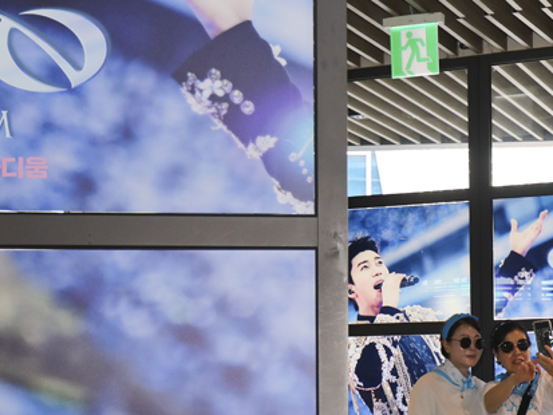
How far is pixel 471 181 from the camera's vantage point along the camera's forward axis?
20.4 feet

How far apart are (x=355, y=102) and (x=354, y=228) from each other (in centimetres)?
82

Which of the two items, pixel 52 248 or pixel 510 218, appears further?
pixel 510 218

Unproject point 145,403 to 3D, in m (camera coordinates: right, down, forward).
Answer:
(-0.26, 0.40, 2.11)

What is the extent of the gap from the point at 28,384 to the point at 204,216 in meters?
0.48

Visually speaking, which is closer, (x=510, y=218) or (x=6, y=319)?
(x=6, y=319)

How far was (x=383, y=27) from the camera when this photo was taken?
598 centimetres

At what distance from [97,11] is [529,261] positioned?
4339 millimetres

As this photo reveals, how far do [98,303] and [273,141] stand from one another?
18.9 inches

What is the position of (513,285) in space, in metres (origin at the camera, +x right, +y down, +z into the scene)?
(1.43, 0.47, 6.09)

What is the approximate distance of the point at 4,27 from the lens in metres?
2.22

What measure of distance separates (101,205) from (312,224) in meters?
0.42

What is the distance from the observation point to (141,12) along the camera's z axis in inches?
86.5

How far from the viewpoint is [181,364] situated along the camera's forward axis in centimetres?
212

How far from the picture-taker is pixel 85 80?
7.21ft

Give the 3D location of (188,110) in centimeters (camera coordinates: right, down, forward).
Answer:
(-17, -19, 217)

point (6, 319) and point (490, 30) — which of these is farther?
point (490, 30)

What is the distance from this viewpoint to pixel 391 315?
6.42 m

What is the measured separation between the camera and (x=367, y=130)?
651 centimetres

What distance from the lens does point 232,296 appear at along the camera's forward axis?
2.13m

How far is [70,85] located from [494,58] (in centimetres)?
439
